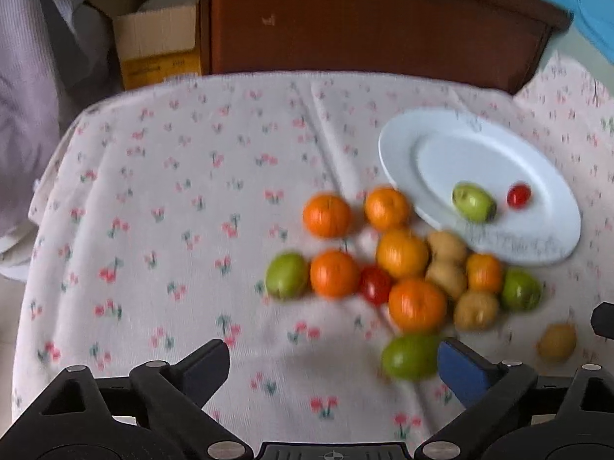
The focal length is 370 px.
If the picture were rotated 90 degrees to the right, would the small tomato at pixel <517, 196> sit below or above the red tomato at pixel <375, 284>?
below
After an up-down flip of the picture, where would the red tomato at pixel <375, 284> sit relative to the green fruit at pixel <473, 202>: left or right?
left
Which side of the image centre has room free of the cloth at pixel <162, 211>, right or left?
right
